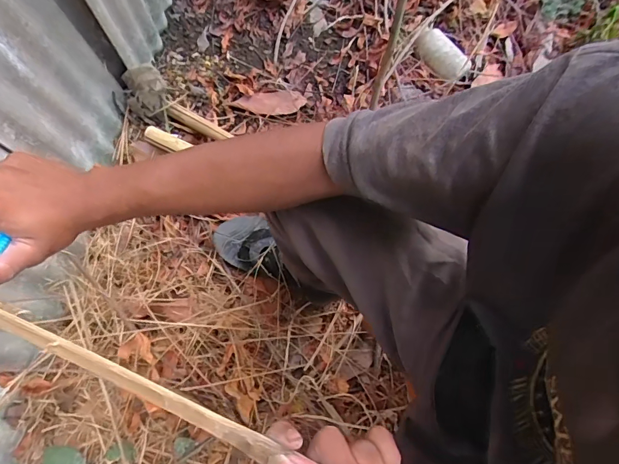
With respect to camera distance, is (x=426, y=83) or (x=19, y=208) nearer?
(x=19, y=208)

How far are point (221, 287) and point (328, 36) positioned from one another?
2.393 feet

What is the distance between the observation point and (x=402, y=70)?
101.4 centimetres

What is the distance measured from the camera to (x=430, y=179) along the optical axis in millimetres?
303

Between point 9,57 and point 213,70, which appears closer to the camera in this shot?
point 9,57

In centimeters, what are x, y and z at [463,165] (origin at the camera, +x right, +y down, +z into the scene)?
(10.9, -4.8, 28.4)

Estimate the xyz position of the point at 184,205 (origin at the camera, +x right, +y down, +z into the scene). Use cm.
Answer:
(-12.0, -2.5, 38.0)

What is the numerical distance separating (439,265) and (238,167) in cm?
26.3

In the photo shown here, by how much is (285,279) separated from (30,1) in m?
0.662

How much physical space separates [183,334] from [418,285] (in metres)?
0.487

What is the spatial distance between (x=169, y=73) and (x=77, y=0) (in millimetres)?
270

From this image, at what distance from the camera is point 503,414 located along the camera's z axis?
40.4 cm

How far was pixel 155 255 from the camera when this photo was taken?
2.822 feet

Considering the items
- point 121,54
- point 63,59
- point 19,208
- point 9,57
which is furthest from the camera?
point 121,54

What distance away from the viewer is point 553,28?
3.558ft

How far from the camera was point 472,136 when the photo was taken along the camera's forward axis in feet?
0.891

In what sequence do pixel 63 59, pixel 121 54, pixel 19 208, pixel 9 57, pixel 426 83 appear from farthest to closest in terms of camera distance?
pixel 426 83 → pixel 121 54 → pixel 63 59 → pixel 9 57 → pixel 19 208

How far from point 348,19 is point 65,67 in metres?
0.712

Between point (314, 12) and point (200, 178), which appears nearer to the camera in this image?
point (200, 178)

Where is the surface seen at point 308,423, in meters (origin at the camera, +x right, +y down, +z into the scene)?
(-0.003, 0.351, 0.730)

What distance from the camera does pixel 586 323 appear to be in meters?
0.272

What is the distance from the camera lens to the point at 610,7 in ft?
3.605

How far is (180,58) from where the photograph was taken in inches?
40.38
